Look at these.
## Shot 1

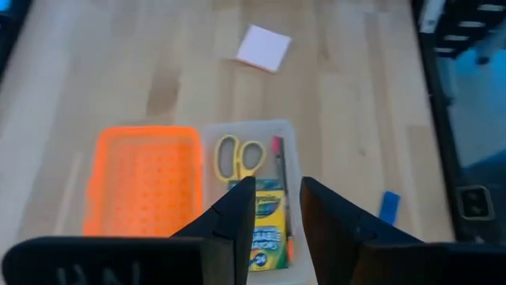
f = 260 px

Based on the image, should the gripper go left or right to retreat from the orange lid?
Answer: right
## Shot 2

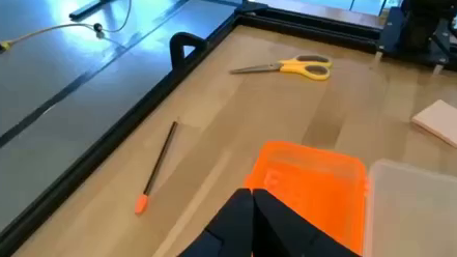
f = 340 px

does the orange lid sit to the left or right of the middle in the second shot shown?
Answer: right
